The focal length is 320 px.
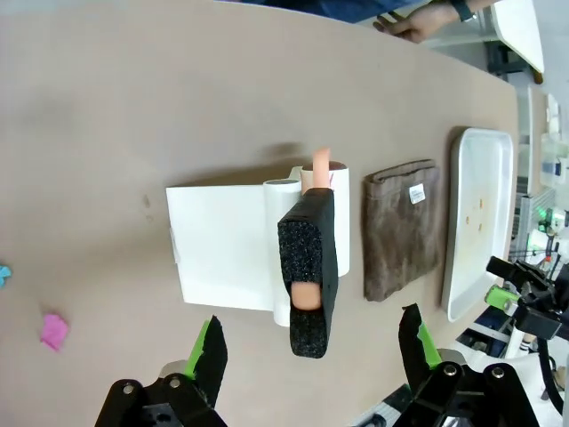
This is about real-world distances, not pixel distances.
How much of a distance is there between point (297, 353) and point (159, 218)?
0.512ft

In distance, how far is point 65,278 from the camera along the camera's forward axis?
0.213 m

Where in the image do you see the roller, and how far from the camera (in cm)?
(311, 268), 15.5 cm

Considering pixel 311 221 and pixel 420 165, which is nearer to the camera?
pixel 311 221

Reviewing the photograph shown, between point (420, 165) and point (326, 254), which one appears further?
point (420, 165)

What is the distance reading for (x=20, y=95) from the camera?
6.63 inches

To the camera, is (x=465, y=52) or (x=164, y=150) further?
(x=465, y=52)

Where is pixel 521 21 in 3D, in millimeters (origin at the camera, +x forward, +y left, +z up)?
(699, -773, 642)

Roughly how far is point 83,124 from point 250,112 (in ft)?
0.474

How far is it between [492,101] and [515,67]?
2752 mm

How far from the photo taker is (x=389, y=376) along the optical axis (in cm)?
50.4

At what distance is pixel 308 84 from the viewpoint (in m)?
0.307

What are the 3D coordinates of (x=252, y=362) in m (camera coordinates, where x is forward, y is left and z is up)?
(0.330, 0.036, -0.158)

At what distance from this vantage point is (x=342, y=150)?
0.347m

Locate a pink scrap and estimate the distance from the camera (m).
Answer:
(53, 332), 0.210 m

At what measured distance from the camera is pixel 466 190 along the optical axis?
0.529 meters

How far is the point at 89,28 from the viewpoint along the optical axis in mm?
186

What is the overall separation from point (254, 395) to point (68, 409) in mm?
212

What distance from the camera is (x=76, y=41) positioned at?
18.3cm
